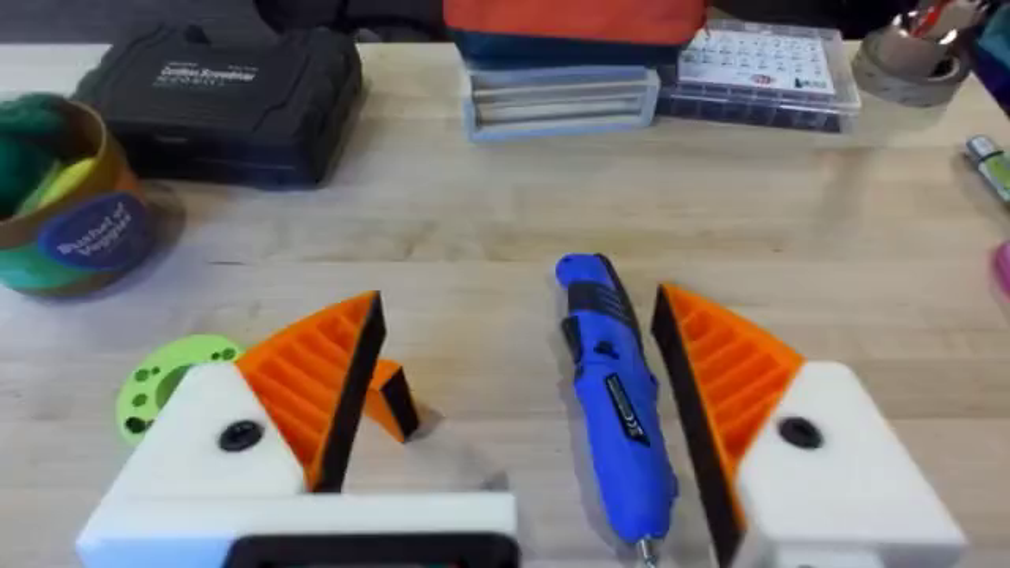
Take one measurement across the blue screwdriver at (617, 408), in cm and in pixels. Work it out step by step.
True size ≈ 4.6 cm
Opposite edges: (586, 416), (655, 400)
Apparent size = √((655 − 586)² + (416 − 400)²) = 71 px
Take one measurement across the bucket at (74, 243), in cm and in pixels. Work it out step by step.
True size ≈ 13.0 cm
Opposite edges: (49, 296), (116, 141)
Apparent size = √((116 − 49)² + (296 − 141)²) = 169 px
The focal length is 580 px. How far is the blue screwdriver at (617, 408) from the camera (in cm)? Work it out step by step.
Depth = focal length × true size ÷ apparent size = 580 × 4.6 ÷ 71 = 37.6 cm
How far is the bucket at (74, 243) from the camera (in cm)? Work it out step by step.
Depth = focal length × true size ÷ apparent size = 580 × 13.0 ÷ 169 = 44.6 cm
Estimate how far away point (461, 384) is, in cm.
41.6
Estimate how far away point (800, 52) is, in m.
0.587
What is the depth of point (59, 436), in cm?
39.3
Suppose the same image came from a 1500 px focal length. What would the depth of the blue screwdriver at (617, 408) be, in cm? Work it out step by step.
Depth = focal length × true size ÷ apparent size = 1500 × 4.6 ÷ 71 = 97.2 cm
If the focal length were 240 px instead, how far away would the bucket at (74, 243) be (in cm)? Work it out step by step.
Depth = focal length × true size ÷ apparent size = 240 × 13.0 ÷ 169 = 18.5 cm
